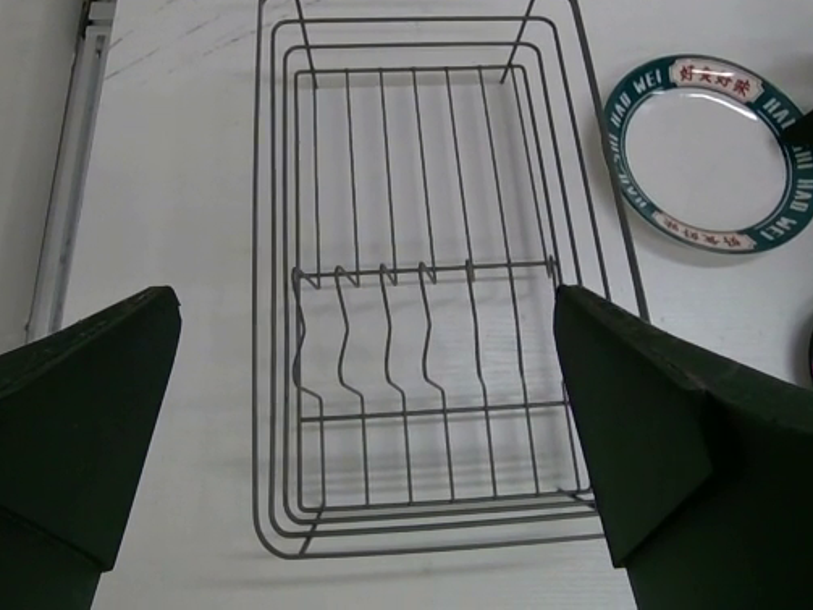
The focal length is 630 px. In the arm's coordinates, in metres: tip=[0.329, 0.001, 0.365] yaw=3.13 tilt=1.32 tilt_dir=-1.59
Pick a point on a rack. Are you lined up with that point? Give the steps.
Rack: at (433, 190)
Spot straight below the gripper: (356, 450)
Gap right in the image ≈ 0.064 m
Gap up in the image ≈ 0.213 m
Image right, in the arm's axes = (cos(yaw), sin(yaw)) = (cos(3.13), sin(3.13)) = (-1.000, 0.012)
Image up, in the arm's axes = (-sin(yaw), cos(yaw)) = (-0.012, -1.000)
Move = gap right * image right + gap up * image up = 0.064 * (-1.000, 0.012) + 0.213 * (-0.012, -1.000) = (-0.067, -0.212) m
New position = tip + move = (0.329, 0.001) + (-0.067, -0.212) = (0.262, -0.211) m
Length of the move = sqrt((-0.067)^2 + (-0.212)^2) = 0.222 m
Lined up (within 0.02 m)? 0.222 >= 0.02, so no
